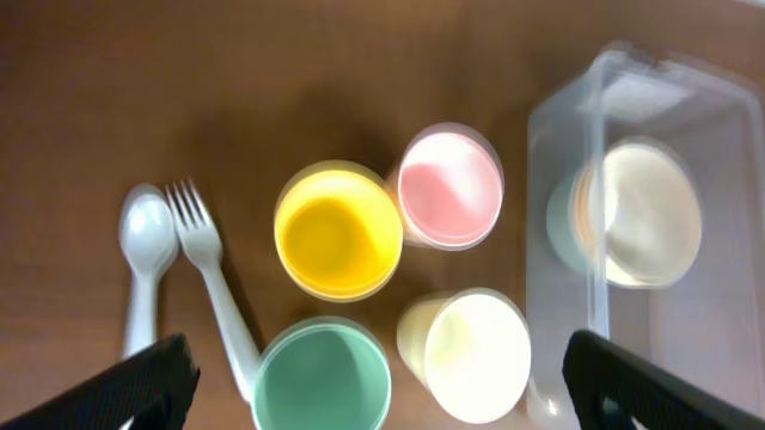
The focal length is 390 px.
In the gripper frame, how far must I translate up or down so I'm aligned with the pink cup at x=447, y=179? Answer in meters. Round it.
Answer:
0.03 meters down.
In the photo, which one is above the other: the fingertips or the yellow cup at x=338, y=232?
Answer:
The yellow cup at x=338, y=232.
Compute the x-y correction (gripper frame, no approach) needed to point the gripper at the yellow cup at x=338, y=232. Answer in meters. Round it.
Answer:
0.04 meters to the left / 0.07 meters down.
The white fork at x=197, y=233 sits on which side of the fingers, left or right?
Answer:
Left.
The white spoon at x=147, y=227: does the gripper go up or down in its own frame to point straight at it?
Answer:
Down.
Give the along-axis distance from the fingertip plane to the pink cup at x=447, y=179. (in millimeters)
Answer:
Roughly 205 millimeters.
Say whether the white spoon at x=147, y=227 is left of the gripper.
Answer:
Yep.
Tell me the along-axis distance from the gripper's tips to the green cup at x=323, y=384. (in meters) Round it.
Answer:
Roughly 0.13 meters.
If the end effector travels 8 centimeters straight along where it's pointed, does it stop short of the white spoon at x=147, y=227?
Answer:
Yep.
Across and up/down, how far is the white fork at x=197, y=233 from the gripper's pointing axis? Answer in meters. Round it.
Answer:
0.13 meters to the left / 0.06 meters down.
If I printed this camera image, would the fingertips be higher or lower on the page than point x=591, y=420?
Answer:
Higher.
